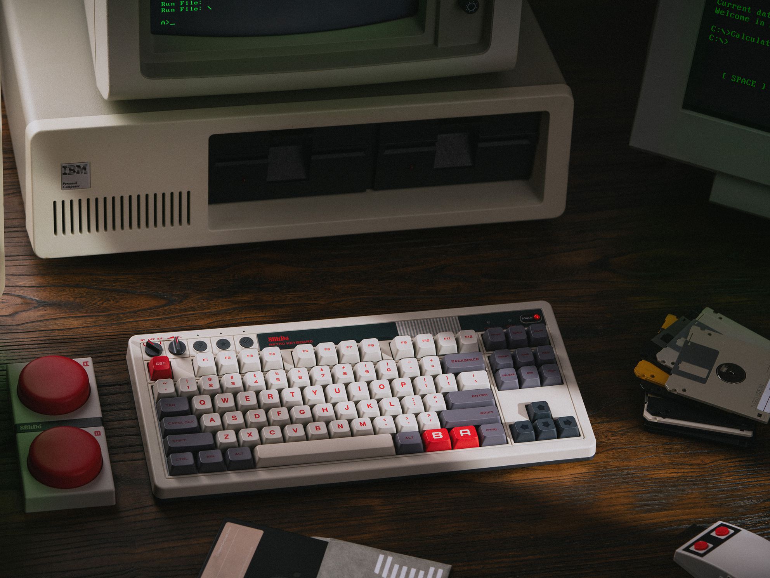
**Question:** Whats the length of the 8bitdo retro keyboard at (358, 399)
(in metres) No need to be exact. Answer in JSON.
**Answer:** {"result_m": 0.4}

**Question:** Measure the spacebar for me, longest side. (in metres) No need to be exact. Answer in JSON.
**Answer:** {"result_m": 0.1}

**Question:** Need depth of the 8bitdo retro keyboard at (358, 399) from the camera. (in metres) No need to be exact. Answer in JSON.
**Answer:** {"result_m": 1.5}

